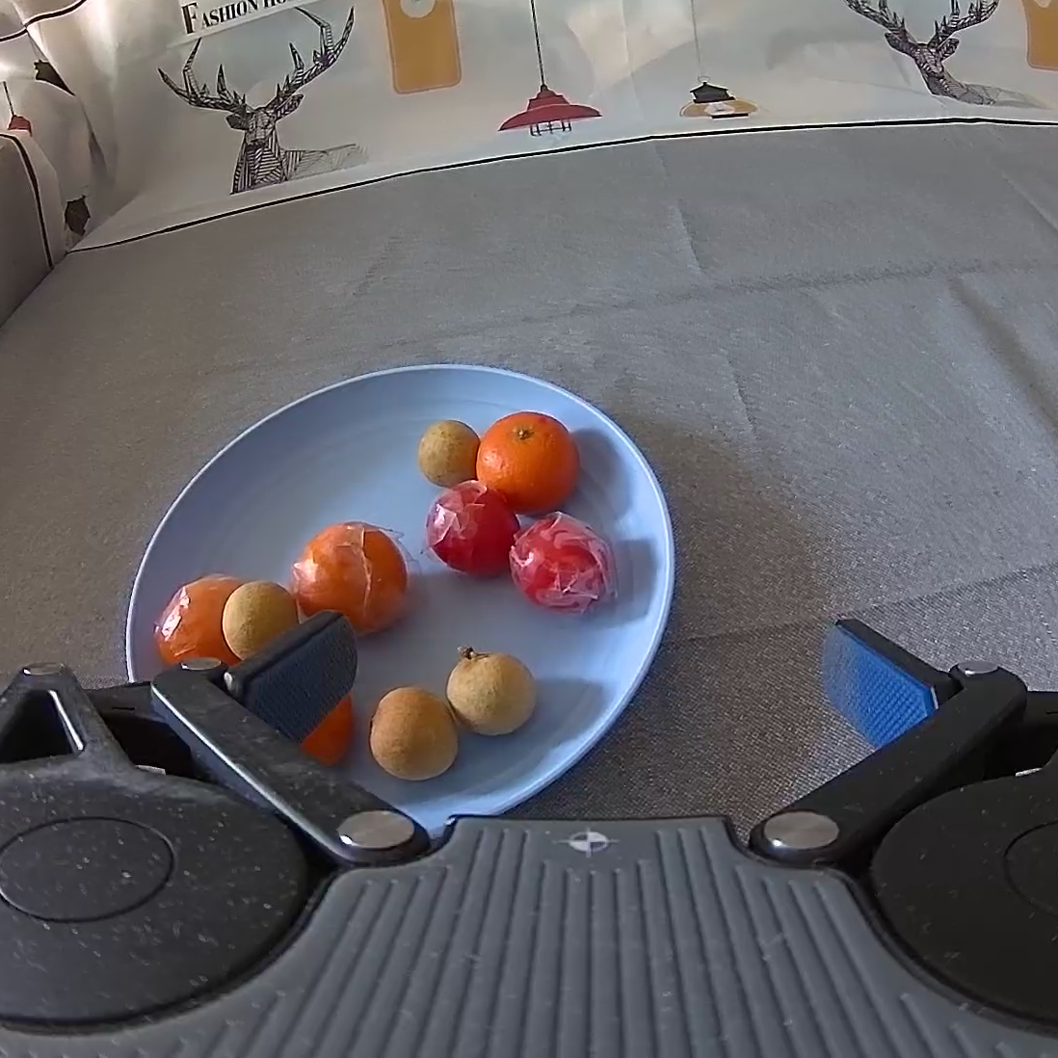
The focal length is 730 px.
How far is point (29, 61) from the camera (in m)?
0.461
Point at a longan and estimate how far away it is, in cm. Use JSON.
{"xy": [449, 454], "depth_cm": 27.1}
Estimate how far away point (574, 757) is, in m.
0.186
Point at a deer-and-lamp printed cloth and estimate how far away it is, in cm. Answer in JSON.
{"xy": [598, 28], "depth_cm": 54.4}
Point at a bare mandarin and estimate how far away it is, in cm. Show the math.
Position in the image: (528, 462)
Edge pixels: (489, 426), (571, 494)
Size in the image = √((571 - 489)² + (494 - 426)²) = 107 px
Real size ≈ 3.9 cm
Depth = focal length × real size / size in the image = 730 × 3.9 / 107 = 26.6 cm
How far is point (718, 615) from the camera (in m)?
0.238
